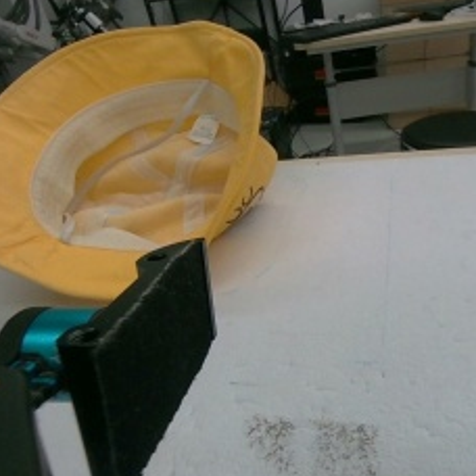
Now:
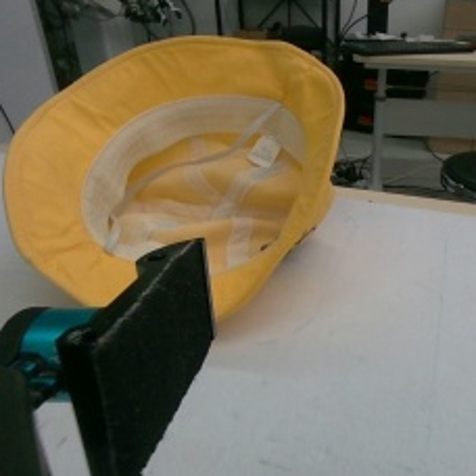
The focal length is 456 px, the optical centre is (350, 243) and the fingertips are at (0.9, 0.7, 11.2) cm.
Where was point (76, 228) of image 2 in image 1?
[28, 224]
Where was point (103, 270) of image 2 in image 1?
[61, 256]
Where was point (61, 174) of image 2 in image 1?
[4, 178]
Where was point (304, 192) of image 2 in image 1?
[239, 149]
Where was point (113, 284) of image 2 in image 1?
[74, 268]
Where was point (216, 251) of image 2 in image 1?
[174, 229]
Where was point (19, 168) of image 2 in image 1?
out of view
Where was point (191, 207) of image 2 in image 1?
[143, 196]
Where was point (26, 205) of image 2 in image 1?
out of view
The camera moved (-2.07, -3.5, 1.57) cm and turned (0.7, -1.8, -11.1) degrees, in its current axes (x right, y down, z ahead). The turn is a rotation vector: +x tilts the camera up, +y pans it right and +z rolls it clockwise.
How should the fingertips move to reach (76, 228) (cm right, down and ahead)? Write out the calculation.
In image 1: (28, 224)
Lens distortion: small
With the camera's turn undone = (28, 224) rotated by (-0.7, 1.8, 11.1) degrees = (58, 171)
Parallax in y = 171 - 228 = -57 px
Pixels from centre = 171 - 243 = -72 px
Depth = (focal length · move down - pixels from centre · move ahead) / parallax = (456 · (-3.5) - (-72) · 1.57) / (-57) = (-1596 - (-113.04)) / (-57) = -1482.96 / (-57) = 26.0 cm
Right of the camera ≈ -15.8 cm
Down from the camera ≈ -0.9 cm
From the fingertips = (right, down, depth) - fingertips = (-15.8, -0.9, 26.0) - (0.9, 0.7, 11.2) = (-16.7, -1.6, 14.8) cm
Between the fingers? no
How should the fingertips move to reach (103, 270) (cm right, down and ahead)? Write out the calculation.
In image 1: (61, 256)
Lens distortion: small
With the camera's turn undone = (61, 256) rotated by (-0.7, 1.8, 11.1) degrees = (83, 208)
Parallax in y = 208 - 270 = -62 px
Pixels from centre = 208 - 243 = -35 px
Depth = (focal length · move down - pixels from centre · move ahead) / parallax = (456 · (-3.5) - (-35) · 1.57) / (-62) = (-1596 - (-54.95)) / (-62) = -1541.05 / (-62) = 24.9 cm
Right of the camera ≈ -13.7 cm
Down from the camera ≈ 1.5 cm
From the fingertips = (right, down, depth) - fingertips = (-13.7, 1.5, 24.9) - (0.9, 0.7, 11.2) = (-14.6, 0.8, 13.7) cm
Between the fingers? no
